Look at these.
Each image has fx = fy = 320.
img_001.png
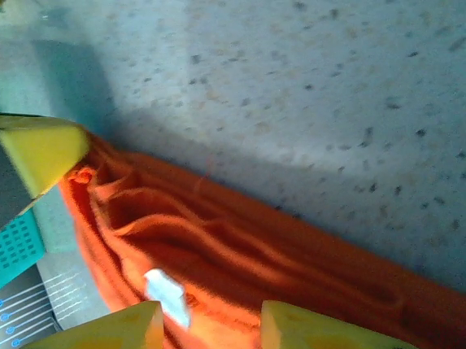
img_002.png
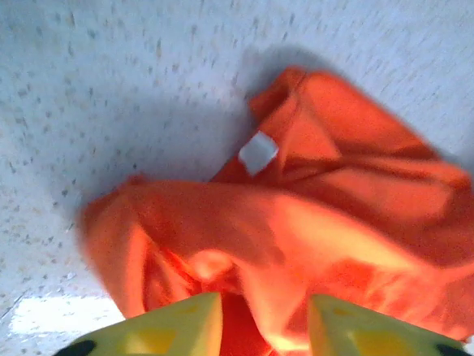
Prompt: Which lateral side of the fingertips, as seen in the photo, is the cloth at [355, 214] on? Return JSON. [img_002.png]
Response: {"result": "right"}

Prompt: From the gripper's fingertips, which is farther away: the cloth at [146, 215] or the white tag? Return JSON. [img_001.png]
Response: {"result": "cloth"}

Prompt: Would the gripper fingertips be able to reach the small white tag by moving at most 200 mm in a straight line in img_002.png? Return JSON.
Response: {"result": true}

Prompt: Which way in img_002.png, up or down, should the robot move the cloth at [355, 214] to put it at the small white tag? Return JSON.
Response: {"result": "up"}

